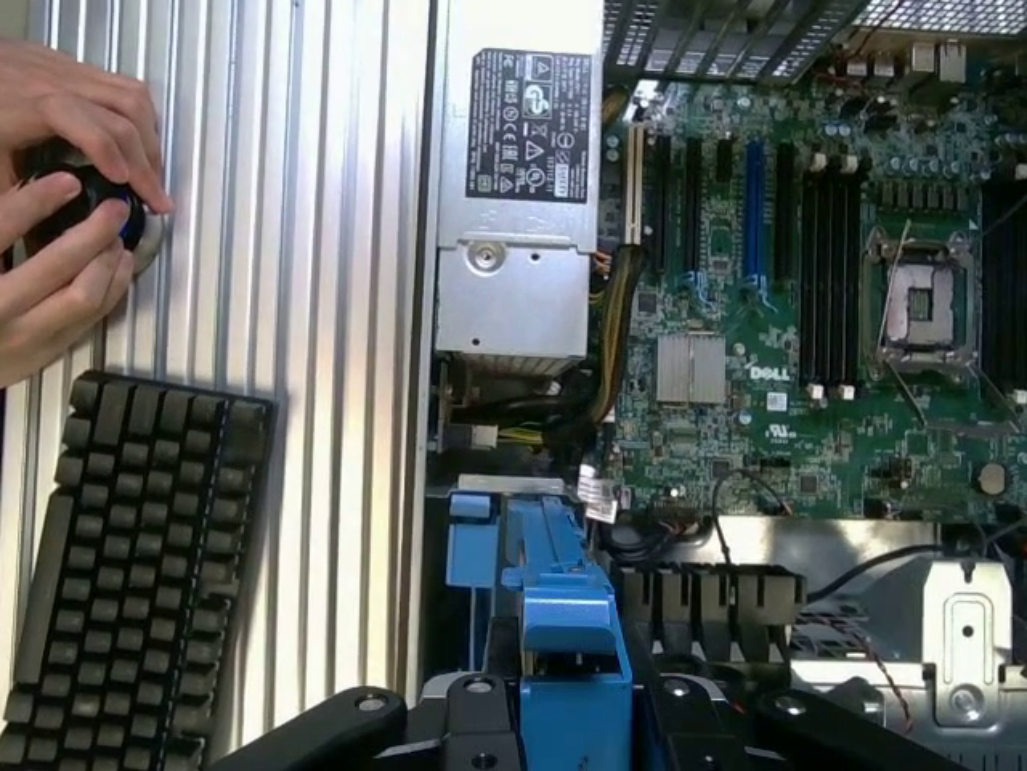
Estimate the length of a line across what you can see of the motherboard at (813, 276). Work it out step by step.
Real span ≈ 28.4 cm
Opposite edges: (813, 81), (813, 516)
Span in the image = 516 - 81 = 435 px
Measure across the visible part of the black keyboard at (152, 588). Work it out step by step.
Real span ≈ 11.5 cm
Opposite edges: (37, 565), (232, 605)
Span in the image = √((232 - 37)² + (605 - 565)²) = 199 px
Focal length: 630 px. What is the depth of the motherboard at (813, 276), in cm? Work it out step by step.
Depth = focal length × real span / span in the image = 630 × 28.4 / 435 = 41.1 cm
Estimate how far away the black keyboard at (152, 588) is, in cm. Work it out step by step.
Depth = focal length × real span / span in the image = 630 × 11.5 / 199 = 36.4 cm
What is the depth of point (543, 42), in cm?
26.1
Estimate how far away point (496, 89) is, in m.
0.259
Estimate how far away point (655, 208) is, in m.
0.404
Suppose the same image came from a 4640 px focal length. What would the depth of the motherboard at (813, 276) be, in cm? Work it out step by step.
Depth = focal length × real span / span in the image = 4640 × 28.4 / 435 = 302.9 cm
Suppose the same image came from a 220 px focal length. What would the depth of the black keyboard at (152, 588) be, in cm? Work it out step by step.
Depth = focal length × real span / span in the image = 220 × 11.5 / 199 = 12.7 cm
